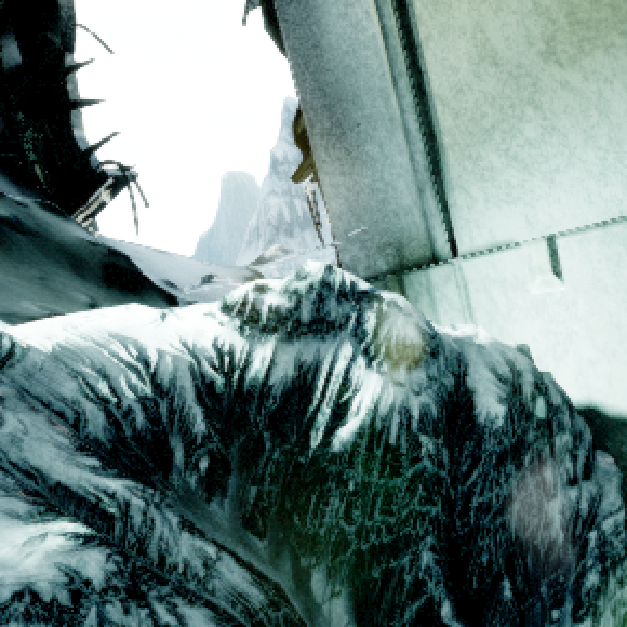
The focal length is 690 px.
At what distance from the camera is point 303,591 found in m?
1.54

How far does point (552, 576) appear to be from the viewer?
71.9 inches

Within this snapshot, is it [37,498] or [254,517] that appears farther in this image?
[254,517]

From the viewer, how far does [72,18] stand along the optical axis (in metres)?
6.85

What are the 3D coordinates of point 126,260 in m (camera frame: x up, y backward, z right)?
(0.24, -4.01, -0.94)

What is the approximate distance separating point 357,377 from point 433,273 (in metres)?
1.08

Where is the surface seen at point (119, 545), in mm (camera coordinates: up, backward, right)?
(-426, -1298, -339)

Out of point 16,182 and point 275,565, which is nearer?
point 275,565

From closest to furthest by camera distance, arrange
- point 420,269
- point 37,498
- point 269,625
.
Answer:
point 37,498 < point 269,625 < point 420,269

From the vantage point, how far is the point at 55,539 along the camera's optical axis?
1153mm

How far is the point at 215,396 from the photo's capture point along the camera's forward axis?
160 cm

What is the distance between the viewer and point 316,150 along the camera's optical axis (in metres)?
4.13

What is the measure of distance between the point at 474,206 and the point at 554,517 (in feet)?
3.51

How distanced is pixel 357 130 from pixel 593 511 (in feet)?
6.68

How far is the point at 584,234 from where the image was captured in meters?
1.97

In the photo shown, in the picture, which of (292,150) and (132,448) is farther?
(292,150)

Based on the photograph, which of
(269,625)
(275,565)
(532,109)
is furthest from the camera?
(532,109)

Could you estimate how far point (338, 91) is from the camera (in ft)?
11.2

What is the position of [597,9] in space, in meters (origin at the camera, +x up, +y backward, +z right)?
(0.78, -1.81, 0.74)

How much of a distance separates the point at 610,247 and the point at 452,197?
0.67m

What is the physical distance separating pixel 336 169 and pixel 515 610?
260 centimetres

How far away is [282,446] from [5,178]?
5859 millimetres

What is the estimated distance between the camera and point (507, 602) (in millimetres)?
1743
